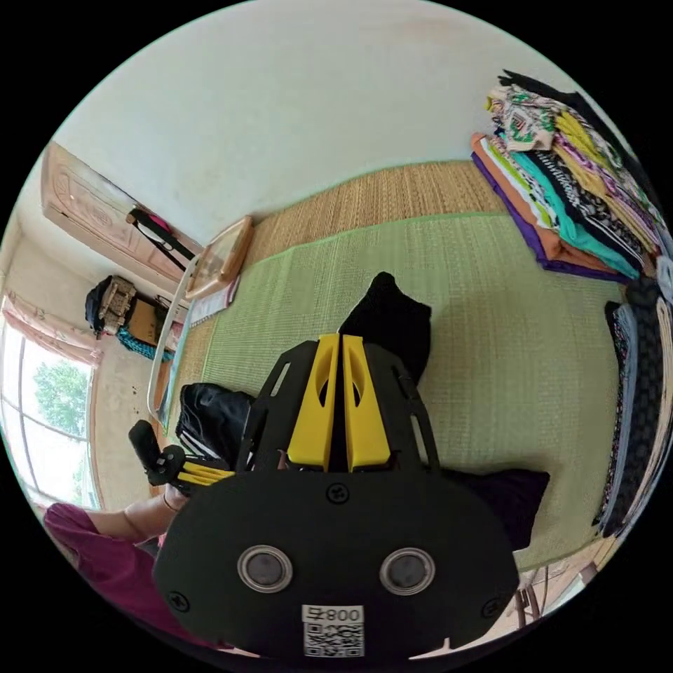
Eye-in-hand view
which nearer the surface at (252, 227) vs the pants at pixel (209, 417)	the pants at pixel (209, 417)
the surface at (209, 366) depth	72.1 cm
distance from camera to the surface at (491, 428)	27.7 cm
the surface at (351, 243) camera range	55.7 cm
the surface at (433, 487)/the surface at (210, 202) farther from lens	the surface at (210, 202)
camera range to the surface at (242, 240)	80.3 cm
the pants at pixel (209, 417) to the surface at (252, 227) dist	90.4 cm
